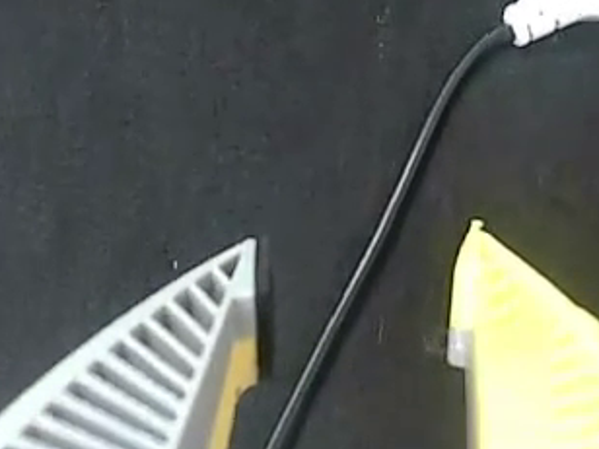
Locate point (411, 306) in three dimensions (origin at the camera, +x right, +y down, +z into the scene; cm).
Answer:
(2.4, 1.8, 19.6)

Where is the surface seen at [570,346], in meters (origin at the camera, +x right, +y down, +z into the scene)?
(0.032, 0.014, 0.107)

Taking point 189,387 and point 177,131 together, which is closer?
point 189,387

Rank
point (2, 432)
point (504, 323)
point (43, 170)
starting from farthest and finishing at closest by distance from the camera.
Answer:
point (43, 170)
point (504, 323)
point (2, 432)

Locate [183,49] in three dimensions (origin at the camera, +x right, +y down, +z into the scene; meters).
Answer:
(-0.027, -0.041, 0.205)

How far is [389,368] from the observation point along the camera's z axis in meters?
0.19

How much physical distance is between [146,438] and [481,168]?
0.13m

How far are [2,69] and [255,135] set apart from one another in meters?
0.06

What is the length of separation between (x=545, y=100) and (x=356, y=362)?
76mm

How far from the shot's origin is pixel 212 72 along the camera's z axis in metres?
0.20

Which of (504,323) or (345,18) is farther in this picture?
(345,18)

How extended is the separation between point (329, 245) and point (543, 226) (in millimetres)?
49

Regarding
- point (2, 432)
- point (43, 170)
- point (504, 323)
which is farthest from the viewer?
point (43, 170)

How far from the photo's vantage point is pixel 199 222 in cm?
19.7

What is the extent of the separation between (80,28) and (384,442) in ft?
0.38

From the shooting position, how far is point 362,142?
203 millimetres

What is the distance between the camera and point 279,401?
0.625 feet

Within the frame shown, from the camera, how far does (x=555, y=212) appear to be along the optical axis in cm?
20.2

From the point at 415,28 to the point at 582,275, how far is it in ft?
0.23

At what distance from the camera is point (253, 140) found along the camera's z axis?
0.661 ft

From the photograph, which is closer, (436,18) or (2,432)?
(2,432)

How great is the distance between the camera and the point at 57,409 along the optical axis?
3.80 inches

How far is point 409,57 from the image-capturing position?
20.8cm
